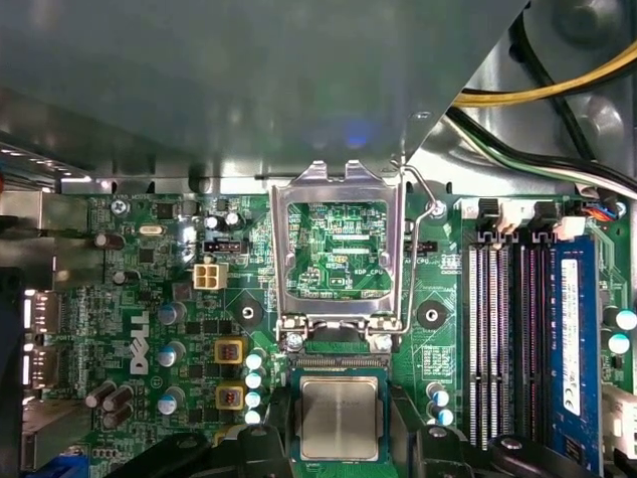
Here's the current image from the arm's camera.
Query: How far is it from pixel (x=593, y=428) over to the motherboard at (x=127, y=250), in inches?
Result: 7in.
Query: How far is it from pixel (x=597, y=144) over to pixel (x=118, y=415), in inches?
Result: 9in.
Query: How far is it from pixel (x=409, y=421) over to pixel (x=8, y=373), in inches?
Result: 5in.
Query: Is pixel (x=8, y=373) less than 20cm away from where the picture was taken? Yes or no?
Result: Yes.
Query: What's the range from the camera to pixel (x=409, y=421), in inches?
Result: 5in.
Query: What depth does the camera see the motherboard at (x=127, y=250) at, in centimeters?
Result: 17cm.
